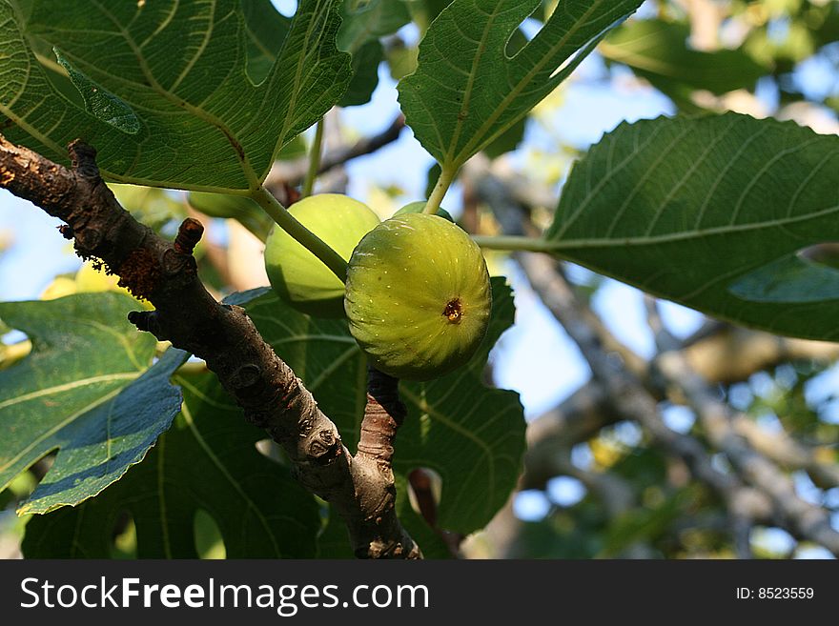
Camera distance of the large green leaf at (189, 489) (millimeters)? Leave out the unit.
518
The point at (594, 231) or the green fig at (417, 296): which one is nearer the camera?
green fig at (417, 296)
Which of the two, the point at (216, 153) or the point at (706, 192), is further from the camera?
point at (706, 192)
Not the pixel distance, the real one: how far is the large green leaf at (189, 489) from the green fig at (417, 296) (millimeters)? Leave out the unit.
171
